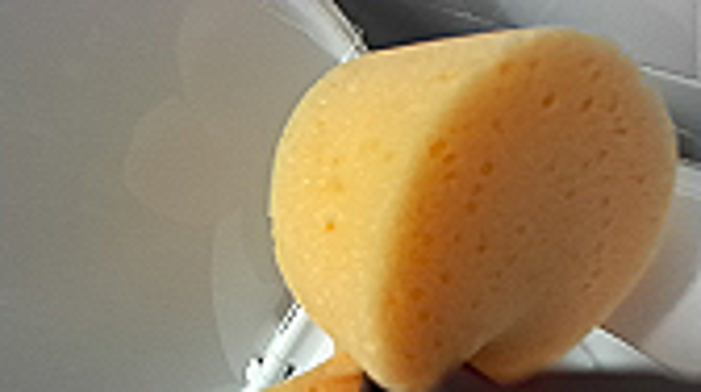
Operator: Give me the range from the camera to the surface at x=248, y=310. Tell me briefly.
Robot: Estimated at 11.8 inches.
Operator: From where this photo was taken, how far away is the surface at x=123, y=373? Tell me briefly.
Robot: Somewhere near 10.7 inches.
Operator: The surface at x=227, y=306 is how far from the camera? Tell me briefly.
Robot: Roughly 11.5 inches from the viewpoint.
